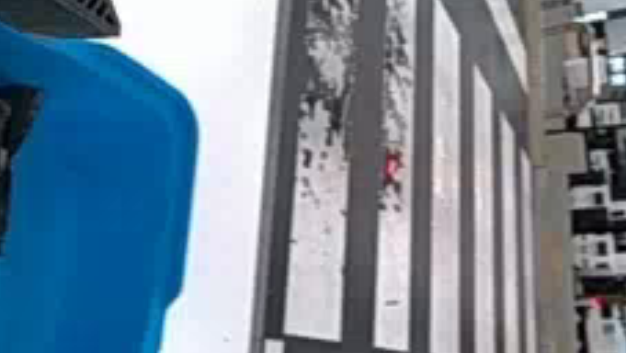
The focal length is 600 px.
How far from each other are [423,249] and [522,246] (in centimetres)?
270.1

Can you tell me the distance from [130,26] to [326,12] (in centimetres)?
209.9

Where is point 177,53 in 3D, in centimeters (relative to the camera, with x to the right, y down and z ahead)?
(-10.5, -9.5, 47.6)

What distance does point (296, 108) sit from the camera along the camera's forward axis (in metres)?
2.154

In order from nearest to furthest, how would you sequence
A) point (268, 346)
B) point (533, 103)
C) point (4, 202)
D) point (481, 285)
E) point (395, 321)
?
1. point (4, 202)
2. point (268, 346)
3. point (395, 321)
4. point (481, 285)
5. point (533, 103)

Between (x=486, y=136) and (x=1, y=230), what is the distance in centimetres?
456.0

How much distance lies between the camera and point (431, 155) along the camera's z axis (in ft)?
11.212

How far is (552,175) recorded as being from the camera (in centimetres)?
621.5

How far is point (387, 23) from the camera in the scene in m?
3.002

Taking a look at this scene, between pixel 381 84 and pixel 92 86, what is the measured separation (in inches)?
103.37

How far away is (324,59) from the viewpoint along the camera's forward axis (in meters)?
2.378

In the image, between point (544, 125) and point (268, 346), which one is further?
point (544, 125)

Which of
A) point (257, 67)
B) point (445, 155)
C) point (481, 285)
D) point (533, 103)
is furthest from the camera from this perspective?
point (533, 103)

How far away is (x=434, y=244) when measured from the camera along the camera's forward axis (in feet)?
10.881

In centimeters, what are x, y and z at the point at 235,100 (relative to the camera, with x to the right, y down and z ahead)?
(-6.8, -6.7, 53.8)

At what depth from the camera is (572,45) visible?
22.694 feet

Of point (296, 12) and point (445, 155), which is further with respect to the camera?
point (445, 155)

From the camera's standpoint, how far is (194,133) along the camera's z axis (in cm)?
36.4

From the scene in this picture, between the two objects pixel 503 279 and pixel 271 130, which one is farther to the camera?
pixel 503 279

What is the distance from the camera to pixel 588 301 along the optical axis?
6920 mm

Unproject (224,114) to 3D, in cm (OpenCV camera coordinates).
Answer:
(-7.5, -5.3, 52.2)

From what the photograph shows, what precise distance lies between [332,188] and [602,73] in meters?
5.799

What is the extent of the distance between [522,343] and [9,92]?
5442 mm
